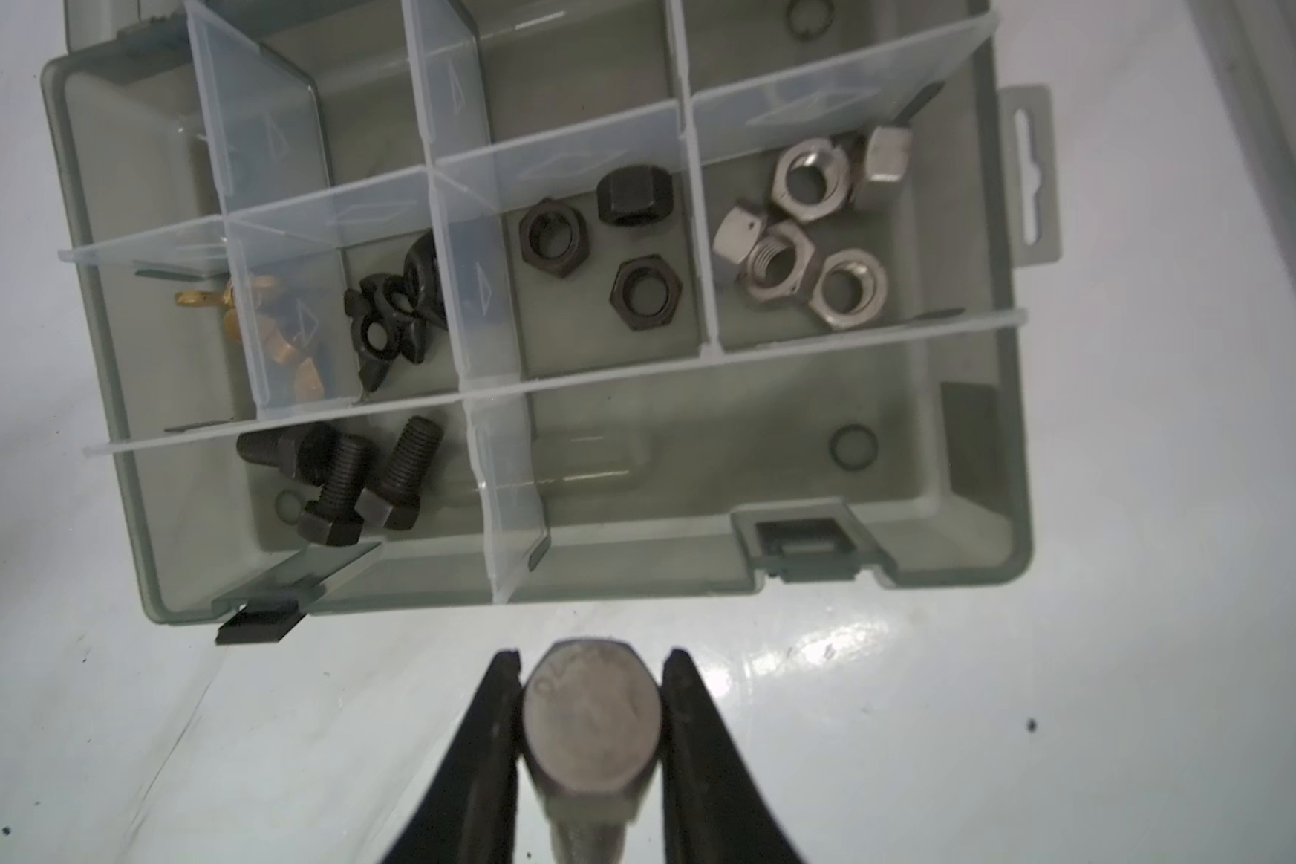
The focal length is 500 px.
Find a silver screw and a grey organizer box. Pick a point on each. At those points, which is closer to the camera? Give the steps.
Silver screw: at (591, 692), depth ~ 7.3 cm
Grey organizer box: at (314, 119), depth ~ 20.9 cm
Compare the depths: 7.3 < 20.9
Closer: silver screw
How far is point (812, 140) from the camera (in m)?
0.164
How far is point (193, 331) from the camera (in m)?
0.220
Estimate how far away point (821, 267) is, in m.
0.173
